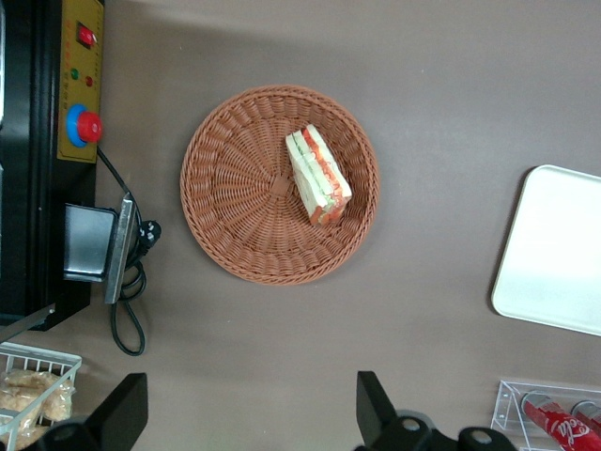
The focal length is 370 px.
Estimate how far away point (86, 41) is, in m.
0.488
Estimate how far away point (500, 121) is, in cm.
59.1
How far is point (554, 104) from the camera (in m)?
0.593
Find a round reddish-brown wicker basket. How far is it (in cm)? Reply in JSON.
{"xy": [239, 202], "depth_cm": 57.1}
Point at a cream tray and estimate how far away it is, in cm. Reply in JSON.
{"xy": [556, 254], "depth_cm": 62.1}
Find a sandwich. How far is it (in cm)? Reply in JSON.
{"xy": [317, 175], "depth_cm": 48.8}
